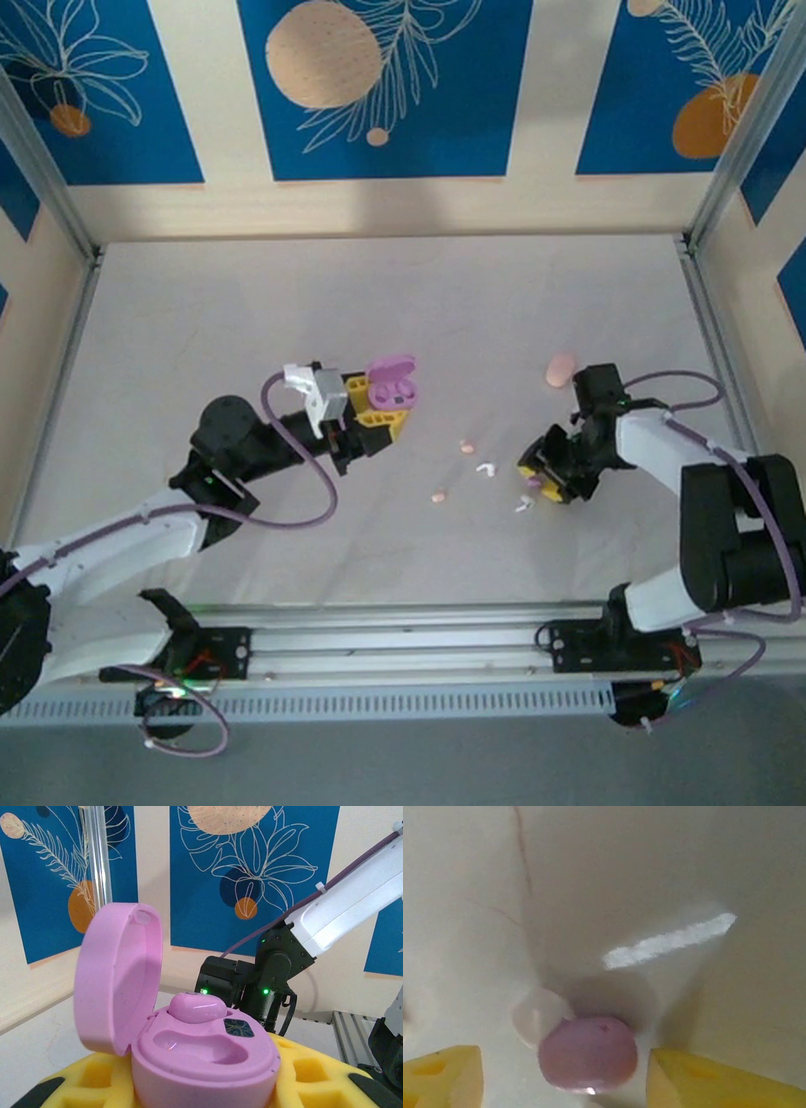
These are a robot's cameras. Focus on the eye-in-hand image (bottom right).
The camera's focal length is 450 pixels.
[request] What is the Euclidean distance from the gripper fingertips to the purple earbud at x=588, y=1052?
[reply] 9 millimetres in a straight line.
